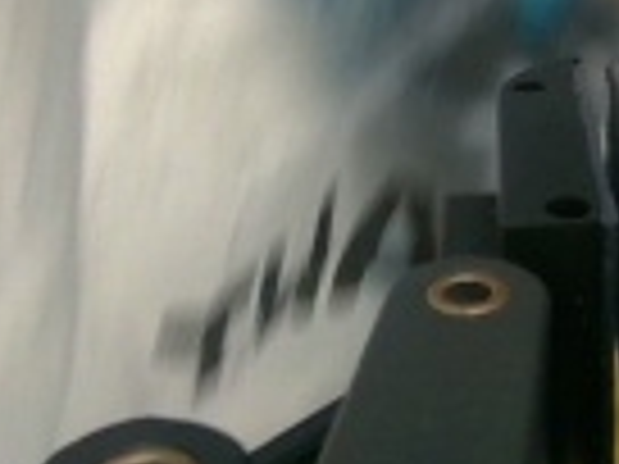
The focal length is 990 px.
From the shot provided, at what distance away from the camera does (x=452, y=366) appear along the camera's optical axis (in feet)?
0.228

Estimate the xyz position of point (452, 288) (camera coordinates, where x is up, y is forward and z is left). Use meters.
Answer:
(-0.005, 0.080, -0.012)

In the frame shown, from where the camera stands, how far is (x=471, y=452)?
0.061 metres

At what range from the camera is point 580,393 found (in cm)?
8.6

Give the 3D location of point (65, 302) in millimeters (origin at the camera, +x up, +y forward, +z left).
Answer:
(-19, 297, 65)

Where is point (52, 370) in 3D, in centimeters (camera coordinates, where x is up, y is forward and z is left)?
(-3.7, 29.0, 6.6)

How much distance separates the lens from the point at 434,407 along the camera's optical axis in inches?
2.58

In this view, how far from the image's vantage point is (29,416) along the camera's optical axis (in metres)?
0.285

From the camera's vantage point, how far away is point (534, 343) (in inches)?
2.77

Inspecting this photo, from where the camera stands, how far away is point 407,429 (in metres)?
0.064

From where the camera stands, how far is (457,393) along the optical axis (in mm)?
67

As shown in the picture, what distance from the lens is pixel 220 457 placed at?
0.222ft
